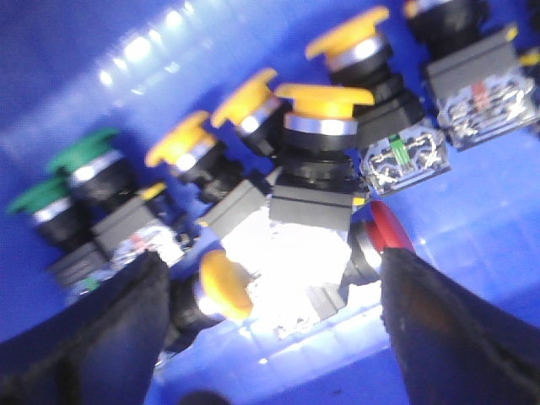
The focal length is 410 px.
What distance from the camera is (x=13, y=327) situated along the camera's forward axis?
0.632 ft

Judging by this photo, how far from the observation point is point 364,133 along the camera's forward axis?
7.00 inches

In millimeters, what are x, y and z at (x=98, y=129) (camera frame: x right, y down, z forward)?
(-95, -30, 229)

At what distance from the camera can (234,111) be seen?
18.4cm

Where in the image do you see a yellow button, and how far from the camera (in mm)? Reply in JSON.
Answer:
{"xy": [325, 100], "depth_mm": 151}

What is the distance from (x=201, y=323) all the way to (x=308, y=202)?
99 millimetres

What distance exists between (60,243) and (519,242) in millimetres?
230

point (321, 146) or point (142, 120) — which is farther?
point (142, 120)

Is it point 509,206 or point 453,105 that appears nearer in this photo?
point 453,105

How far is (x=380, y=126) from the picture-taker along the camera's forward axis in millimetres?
176

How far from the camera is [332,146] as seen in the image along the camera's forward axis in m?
0.154

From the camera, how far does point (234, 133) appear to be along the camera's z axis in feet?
0.680

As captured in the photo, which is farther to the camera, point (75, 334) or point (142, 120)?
point (142, 120)

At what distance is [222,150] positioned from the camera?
0.194 metres

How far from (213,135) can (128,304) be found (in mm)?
117

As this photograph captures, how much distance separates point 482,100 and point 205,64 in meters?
0.128

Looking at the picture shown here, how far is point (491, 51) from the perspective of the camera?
161mm

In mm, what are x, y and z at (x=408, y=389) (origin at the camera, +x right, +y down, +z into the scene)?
(33, 49, 100)
